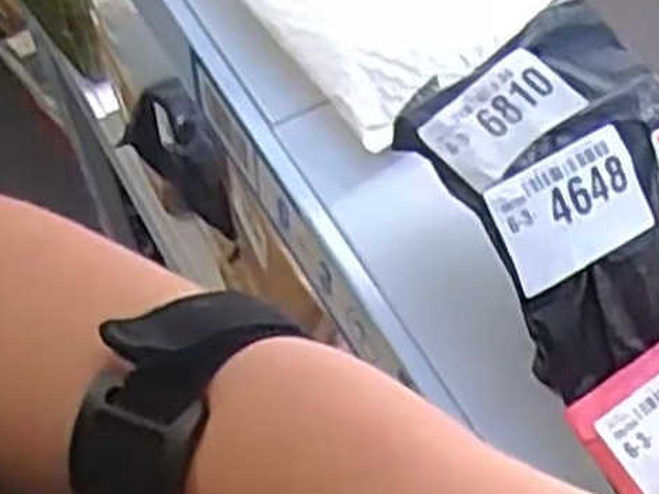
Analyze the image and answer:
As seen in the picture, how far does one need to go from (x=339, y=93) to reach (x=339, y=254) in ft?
0.238

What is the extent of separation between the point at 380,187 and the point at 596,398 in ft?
0.466

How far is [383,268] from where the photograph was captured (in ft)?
1.548

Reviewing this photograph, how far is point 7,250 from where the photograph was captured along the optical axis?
0.329 metres

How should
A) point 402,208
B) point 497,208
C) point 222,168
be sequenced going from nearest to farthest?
point 497,208
point 402,208
point 222,168

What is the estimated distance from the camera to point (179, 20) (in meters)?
0.537

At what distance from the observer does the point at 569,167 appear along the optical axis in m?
0.356

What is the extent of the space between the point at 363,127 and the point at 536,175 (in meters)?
0.135

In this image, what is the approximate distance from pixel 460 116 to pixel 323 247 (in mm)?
104

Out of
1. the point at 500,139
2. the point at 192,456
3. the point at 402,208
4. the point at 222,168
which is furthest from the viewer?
the point at 222,168

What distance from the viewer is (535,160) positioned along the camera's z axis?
0.362 metres

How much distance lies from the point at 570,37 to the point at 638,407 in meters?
0.149

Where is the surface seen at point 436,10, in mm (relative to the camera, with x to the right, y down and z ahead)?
(49, -109, 482)

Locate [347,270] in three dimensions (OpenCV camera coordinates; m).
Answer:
(0.008, 0.010, 0.474)

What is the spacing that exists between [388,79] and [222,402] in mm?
252

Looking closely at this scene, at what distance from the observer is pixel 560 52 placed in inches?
16.72

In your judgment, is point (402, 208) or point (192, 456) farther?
point (402, 208)

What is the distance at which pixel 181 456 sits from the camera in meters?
0.263

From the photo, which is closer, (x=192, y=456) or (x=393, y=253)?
(x=192, y=456)

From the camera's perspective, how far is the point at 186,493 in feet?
0.855

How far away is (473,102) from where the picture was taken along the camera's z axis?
1.321 ft

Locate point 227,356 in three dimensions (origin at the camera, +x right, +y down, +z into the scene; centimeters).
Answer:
(-2.4, 2.6, 26.7)

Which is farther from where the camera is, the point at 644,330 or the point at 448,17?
the point at 448,17
